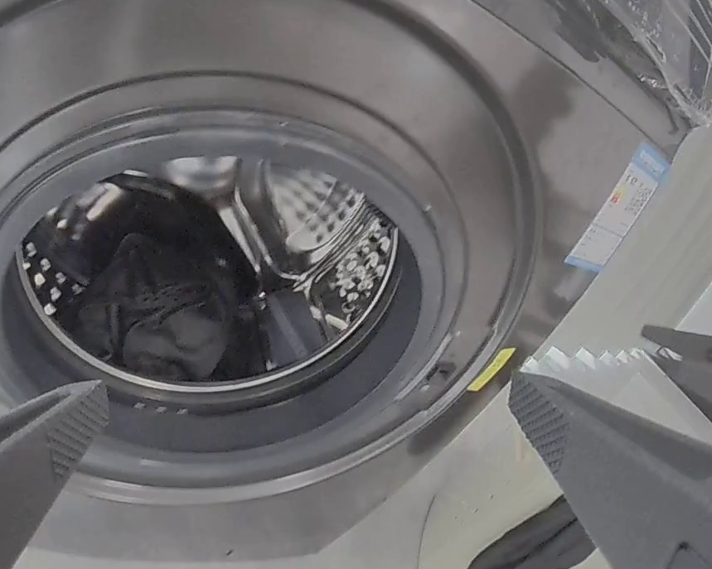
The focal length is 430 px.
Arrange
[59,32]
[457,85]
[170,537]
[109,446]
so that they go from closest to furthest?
[59,32], [457,85], [109,446], [170,537]

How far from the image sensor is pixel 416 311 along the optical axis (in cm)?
32.4

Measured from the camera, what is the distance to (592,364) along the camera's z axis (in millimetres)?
1771

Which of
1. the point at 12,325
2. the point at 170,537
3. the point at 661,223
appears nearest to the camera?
the point at 12,325

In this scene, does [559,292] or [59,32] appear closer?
[59,32]

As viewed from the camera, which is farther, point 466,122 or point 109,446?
point 109,446

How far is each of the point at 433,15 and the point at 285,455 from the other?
1.223ft

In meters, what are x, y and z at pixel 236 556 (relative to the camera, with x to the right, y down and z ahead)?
(-0.150, 0.387, 0.559)

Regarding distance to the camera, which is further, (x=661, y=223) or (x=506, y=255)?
(x=661, y=223)

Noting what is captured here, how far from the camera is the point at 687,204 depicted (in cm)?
130.1

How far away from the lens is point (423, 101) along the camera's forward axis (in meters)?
0.204

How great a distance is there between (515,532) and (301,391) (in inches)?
14.26

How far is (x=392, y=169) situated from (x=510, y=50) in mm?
89

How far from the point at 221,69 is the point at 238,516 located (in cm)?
46.5

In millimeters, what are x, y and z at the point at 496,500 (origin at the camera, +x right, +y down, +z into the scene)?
(211, 328, 630)

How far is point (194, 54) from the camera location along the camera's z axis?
0.509 feet

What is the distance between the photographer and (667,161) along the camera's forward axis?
1.007 feet

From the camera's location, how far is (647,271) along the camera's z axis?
1474 mm

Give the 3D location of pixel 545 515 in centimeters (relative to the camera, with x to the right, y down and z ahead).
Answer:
(23.9, 29.8, 51.8)

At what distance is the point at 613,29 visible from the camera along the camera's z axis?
7.77 inches

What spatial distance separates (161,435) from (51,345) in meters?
0.123

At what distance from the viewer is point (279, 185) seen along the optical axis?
1.758ft

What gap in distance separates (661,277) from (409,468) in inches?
62.20
